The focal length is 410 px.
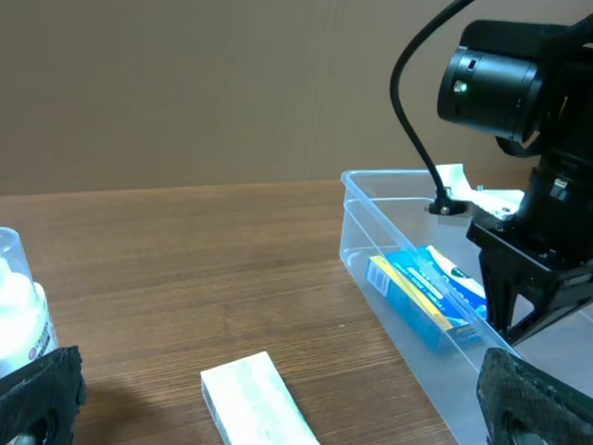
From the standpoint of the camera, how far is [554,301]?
253 millimetres

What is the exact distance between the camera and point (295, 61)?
563mm

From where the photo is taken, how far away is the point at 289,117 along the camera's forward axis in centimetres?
60.0

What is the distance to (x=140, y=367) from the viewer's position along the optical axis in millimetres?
310

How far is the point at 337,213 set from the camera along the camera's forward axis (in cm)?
57.5

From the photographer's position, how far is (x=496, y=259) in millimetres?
278

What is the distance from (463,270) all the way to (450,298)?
17.9 cm

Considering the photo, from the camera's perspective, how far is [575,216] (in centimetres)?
24.9

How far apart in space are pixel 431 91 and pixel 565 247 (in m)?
0.462

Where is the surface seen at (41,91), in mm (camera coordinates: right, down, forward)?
(-305, -156, 479)

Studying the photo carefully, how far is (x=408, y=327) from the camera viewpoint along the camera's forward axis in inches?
13.09

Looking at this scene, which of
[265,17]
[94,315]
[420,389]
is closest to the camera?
[420,389]

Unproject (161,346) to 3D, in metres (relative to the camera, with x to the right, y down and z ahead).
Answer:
(-0.110, 0.101, 0.330)

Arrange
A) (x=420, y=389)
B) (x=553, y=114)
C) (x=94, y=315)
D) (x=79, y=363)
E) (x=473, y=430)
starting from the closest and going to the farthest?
(x=79, y=363), (x=553, y=114), (x=473, y=430), (x=420, y=389), (x=94, y=315)

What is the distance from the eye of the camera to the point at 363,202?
399mm

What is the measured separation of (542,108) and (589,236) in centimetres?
8.2

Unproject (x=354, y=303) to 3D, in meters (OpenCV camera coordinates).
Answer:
(0.056, 0.079, 0.405)

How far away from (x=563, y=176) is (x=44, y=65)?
20.71 inches

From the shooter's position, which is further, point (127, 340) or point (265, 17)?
point (265, 17)

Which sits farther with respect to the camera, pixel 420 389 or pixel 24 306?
pixel 420 389

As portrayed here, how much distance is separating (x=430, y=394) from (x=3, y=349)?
279 mm

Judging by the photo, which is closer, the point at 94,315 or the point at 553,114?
the point at 553,114

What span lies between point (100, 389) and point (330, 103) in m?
0.477
